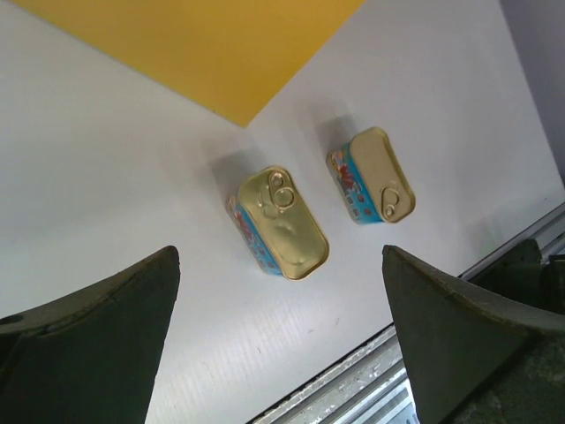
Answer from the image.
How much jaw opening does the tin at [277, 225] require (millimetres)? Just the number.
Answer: 65
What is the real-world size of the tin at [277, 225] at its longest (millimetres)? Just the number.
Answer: 100
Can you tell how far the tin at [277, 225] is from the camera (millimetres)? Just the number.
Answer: 301
